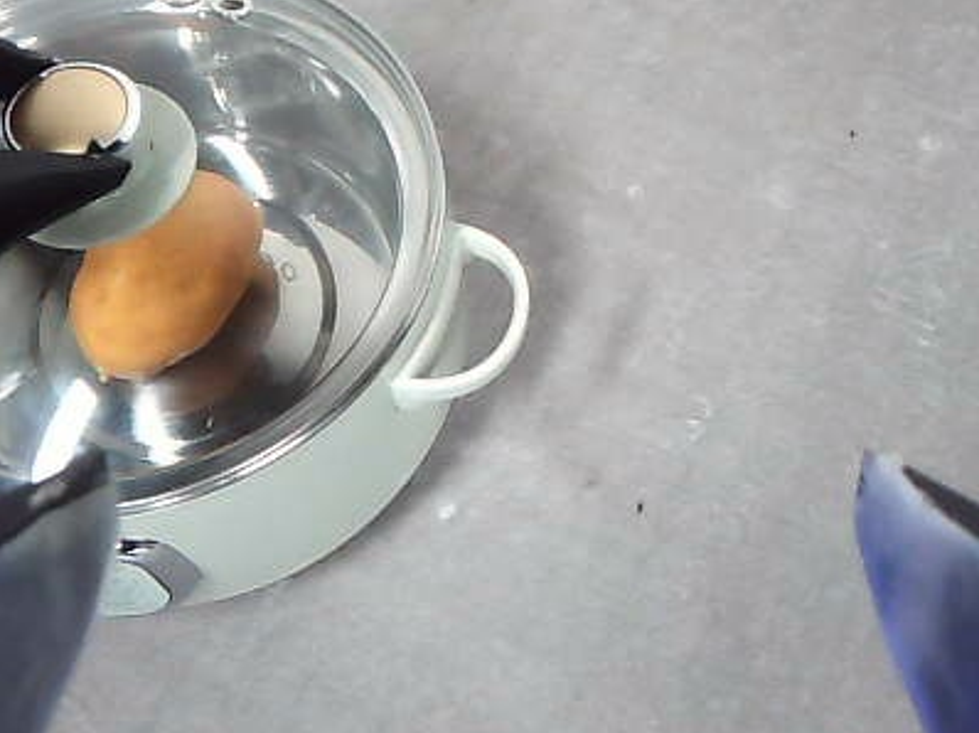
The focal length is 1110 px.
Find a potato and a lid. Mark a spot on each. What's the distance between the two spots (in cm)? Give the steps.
Potato: pixel (156, 293), depth ~ 42.8 cm
Lid: pixel (308, 114), depth ~ 46.9 cm
Gap across the image ~ 9.1 cm
Depth gap = 46.9 - 42.8 = 4.1 cm
Total distance = sqrt(gap across the image**2 + depth gap**2) = sqrt(9.1**2 + 4.1**2) = 10.0 cm
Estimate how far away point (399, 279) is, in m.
0.400
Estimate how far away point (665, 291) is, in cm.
54.4
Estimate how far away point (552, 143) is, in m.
0.588
